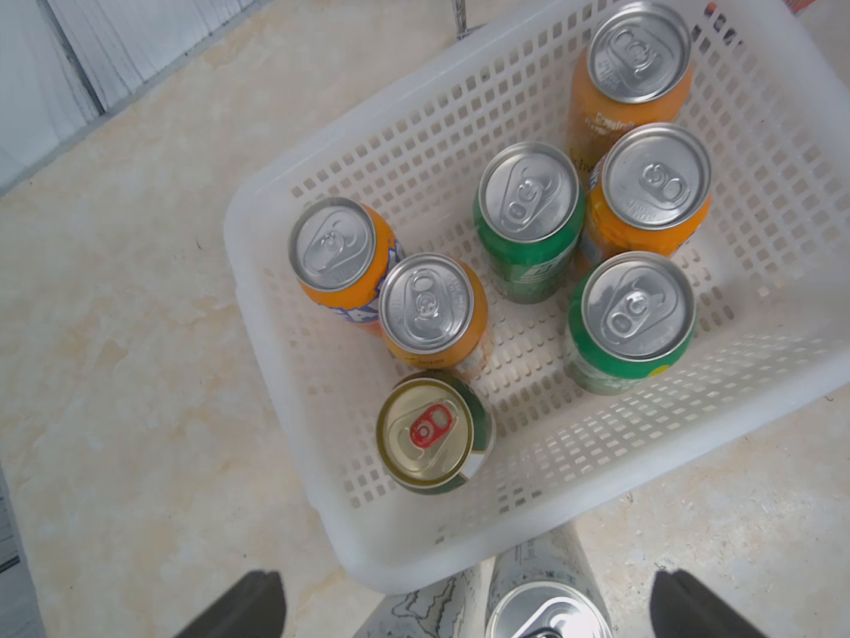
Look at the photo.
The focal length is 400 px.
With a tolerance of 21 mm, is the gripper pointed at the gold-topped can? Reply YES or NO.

NO

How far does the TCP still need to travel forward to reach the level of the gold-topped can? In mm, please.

108 mm

